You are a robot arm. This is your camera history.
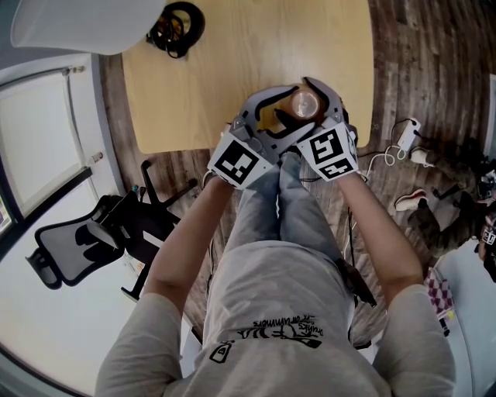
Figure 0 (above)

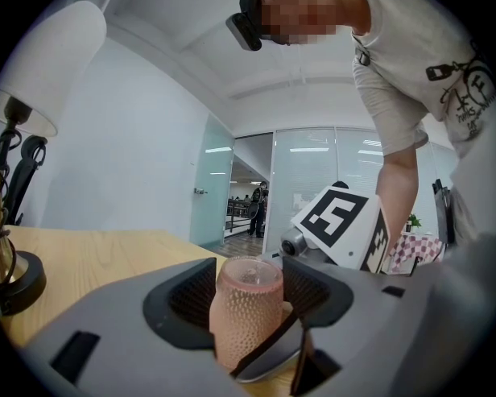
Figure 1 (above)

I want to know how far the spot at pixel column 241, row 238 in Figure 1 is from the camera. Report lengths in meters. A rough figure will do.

2.7 metres

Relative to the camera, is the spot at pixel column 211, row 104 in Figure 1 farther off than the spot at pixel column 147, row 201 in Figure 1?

yep

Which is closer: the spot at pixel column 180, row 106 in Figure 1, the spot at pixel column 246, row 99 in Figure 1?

the spot at pixel column 180, row 106 in Figure 1

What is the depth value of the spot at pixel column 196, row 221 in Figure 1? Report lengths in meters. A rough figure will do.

1.7 metres

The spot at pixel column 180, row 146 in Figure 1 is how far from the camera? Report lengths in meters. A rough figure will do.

1.4 metres

